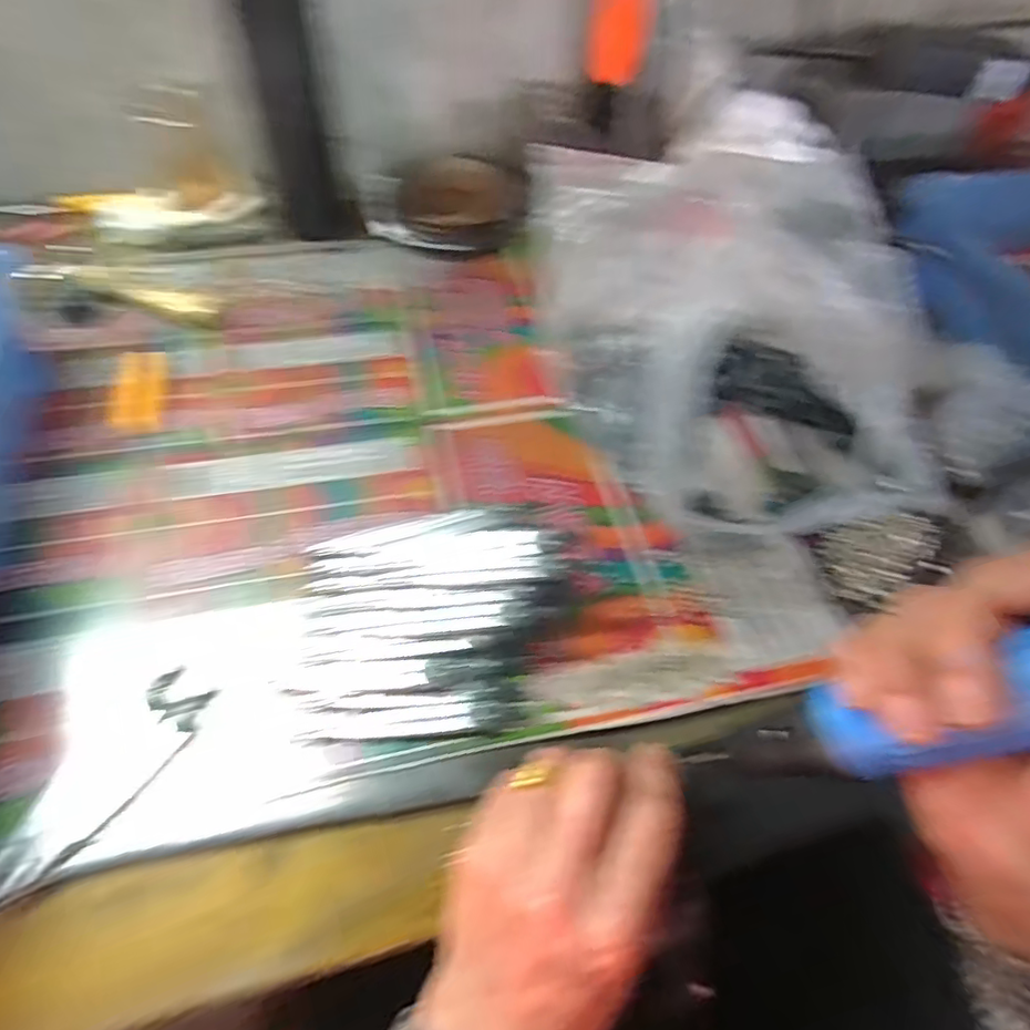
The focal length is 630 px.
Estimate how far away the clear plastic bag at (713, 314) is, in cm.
45.3
